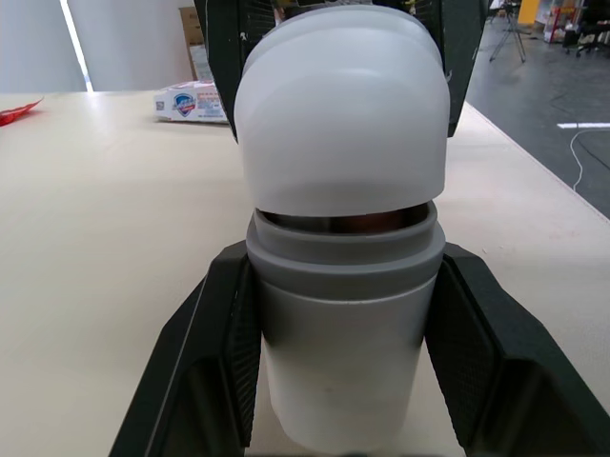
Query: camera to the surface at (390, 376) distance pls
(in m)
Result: around 0.082 m
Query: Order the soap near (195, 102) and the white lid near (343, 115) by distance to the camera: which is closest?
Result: the white lid
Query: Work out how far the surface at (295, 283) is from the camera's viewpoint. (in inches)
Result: around 2.7 in
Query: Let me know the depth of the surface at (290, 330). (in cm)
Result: around 7.7 cm
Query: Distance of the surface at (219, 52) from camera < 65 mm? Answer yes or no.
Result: no
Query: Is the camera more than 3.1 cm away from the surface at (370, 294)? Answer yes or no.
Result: yes
